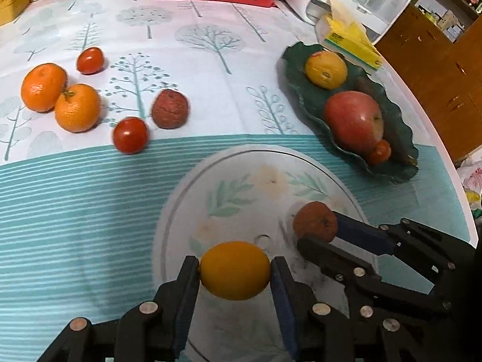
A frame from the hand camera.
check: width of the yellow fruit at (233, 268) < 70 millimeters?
Yes.
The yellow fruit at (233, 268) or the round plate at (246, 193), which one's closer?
yellow fruit
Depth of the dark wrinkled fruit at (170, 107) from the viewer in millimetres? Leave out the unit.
168
